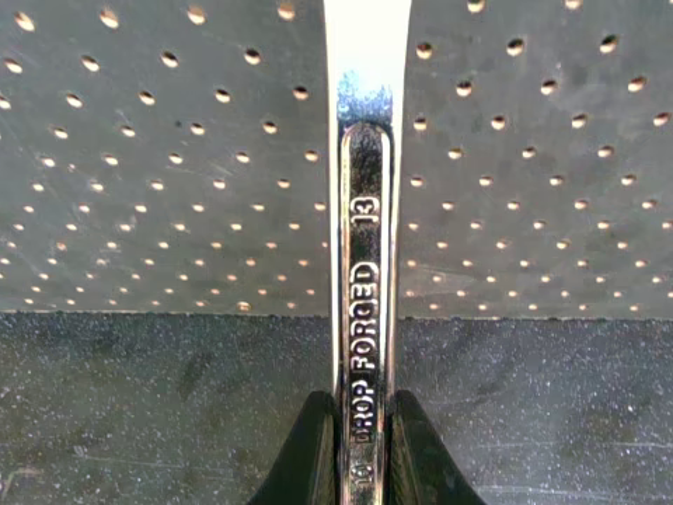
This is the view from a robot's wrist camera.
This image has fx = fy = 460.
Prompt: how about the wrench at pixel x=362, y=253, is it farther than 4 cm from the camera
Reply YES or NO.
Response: YES

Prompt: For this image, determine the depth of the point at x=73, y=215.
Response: 20.6 cm

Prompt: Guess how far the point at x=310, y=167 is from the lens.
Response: 17.2 cm

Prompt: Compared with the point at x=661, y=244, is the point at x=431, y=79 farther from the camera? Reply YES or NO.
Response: NO

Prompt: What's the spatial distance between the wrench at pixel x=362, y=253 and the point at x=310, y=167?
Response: 10.2 cm

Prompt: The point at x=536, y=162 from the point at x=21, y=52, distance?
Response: 17.4 cm

